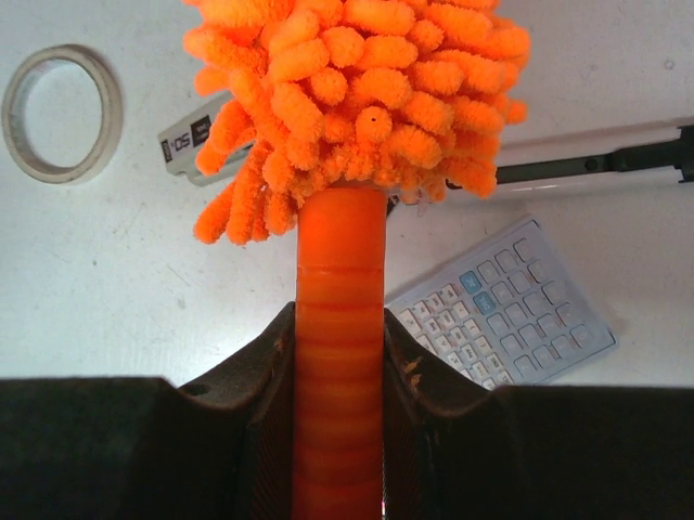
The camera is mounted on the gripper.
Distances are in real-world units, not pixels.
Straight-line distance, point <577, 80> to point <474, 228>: 0.09 m.
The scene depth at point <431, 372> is 0.09 m.
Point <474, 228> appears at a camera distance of 0.24 m.
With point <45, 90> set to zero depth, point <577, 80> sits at -0.08 m.
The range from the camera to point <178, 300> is 0.29 m.
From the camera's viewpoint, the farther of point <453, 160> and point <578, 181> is point <578, 181>.
